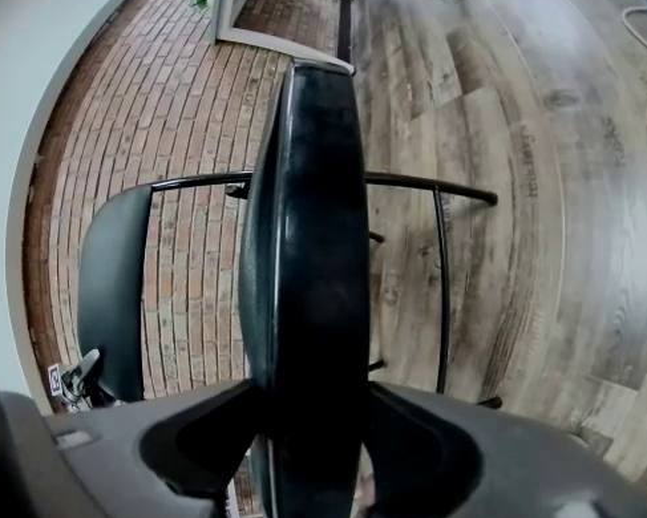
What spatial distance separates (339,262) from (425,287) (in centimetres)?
50.3

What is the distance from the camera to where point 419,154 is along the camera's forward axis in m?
0.573

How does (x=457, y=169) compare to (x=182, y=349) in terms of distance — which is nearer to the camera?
(x=457, y=169)

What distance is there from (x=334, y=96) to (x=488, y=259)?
0.446 metres

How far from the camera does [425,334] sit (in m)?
0.492

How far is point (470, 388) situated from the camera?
347mm

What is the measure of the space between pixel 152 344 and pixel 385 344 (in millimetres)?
888

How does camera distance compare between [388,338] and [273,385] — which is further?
[388,338]

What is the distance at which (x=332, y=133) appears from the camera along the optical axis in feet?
0.361

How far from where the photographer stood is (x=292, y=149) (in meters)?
0.106

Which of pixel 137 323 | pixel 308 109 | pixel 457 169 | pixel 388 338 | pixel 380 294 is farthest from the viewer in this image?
pixel 380 294

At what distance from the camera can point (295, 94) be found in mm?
113

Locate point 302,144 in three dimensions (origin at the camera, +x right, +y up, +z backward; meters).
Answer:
(-0.011, 0.065, -0.107)

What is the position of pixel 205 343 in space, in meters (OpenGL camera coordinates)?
(-0.478, -0.335, -0.693)

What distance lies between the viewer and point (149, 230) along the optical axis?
0.602 m

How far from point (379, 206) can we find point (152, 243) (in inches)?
33.48

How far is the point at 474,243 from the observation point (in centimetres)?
41.1
